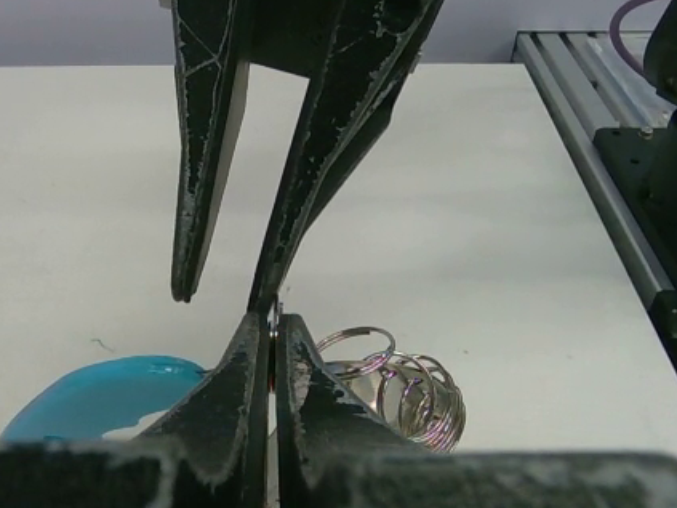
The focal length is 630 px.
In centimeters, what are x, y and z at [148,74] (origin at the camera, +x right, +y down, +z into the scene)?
(-18.6, -17.5, 59.2)

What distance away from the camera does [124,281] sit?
1.236 feet

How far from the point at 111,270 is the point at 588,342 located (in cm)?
28.3

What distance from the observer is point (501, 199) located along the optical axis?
448mm

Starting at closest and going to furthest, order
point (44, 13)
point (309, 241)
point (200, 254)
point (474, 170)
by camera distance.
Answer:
1. point (200, 254)
2. point (309, 241)
3. point (474, 170)
4. point (44, 13)

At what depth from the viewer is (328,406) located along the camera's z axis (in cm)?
9.1

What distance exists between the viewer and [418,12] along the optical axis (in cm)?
12.6

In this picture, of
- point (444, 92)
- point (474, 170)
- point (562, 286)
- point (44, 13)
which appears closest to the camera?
point (562, 286)

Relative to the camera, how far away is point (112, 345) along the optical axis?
338 mm

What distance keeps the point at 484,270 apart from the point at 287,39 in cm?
25.6

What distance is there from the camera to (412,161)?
1.581 feet

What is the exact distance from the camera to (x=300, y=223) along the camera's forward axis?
0.471 feet

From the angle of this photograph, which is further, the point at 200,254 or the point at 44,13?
the point at 44,13

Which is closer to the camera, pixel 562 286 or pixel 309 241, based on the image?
pixel 562 286

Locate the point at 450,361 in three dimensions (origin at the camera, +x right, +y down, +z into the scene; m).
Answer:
(0.059, 0.057, 0.338)

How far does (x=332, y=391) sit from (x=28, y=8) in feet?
2.266

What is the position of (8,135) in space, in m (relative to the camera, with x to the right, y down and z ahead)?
(-0.280, -0.101, 0.504)

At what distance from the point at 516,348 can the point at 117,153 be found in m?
0.333

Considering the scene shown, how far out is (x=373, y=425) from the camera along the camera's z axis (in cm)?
8.4

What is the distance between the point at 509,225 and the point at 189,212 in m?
0.322

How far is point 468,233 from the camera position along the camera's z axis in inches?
16.49

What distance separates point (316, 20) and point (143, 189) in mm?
319
